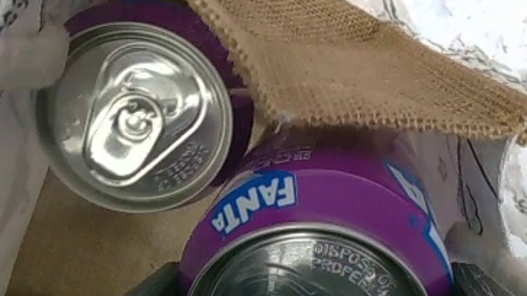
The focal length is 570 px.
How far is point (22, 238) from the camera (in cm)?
27.6
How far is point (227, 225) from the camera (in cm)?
11.8
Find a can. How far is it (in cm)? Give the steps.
Location: (145, 122)
Edges: (88, 8), (185, 202)
Apparent span = sqrt((185 - 88)^2 + (202 - 8)^2) = 217 px
Actual span: about 5.9 cm
Depth = focal length * actual span / apparent span = 570 * 5.9 / 217 = 15.5 cm
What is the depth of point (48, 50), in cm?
13.1
